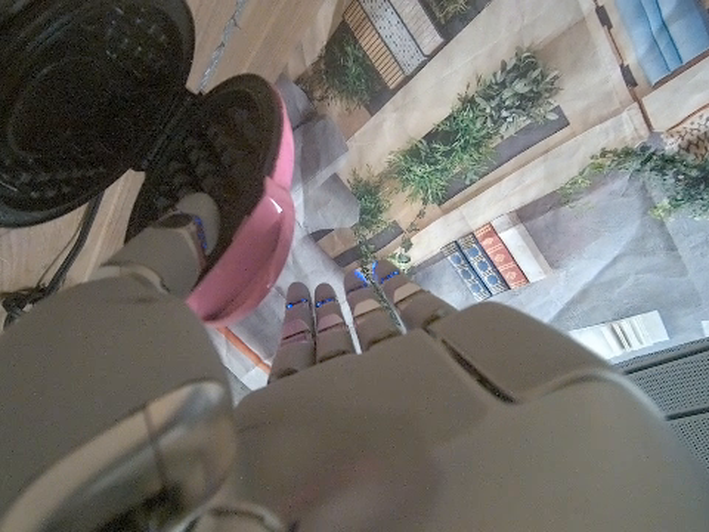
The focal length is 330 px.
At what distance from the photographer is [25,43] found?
3.46 inches

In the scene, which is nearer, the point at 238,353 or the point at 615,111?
the point at 615,111

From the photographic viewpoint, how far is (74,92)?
0.12 meters

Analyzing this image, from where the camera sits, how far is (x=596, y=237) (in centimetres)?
57.9

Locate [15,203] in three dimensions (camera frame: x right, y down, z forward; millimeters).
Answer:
(-140, -24, 124)

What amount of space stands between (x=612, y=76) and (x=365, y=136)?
1.071 ft

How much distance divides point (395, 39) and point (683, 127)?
39.3 cm

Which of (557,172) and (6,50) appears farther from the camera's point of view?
(557,172)

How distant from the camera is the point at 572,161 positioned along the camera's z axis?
0.53m

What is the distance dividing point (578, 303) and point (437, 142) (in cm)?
38.7

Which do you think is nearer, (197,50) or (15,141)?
(15,141)

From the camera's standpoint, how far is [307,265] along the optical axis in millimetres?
771

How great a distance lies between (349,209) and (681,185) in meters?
0.48

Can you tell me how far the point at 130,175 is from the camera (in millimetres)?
309

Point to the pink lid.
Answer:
(245, 222)

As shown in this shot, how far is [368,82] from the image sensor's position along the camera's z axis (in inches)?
20.40

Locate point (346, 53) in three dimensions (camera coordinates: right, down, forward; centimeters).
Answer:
(-1.5, -29.4, 50.7)

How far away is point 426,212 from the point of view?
61.5cm
